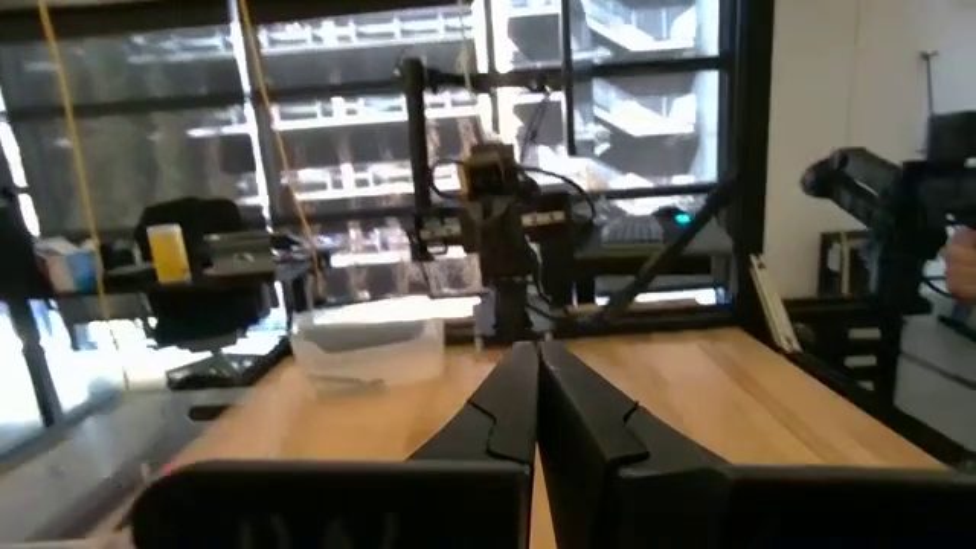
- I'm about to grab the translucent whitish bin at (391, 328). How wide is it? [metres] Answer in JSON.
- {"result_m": 0.183}
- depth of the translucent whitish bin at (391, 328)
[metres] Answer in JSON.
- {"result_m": 0.674}
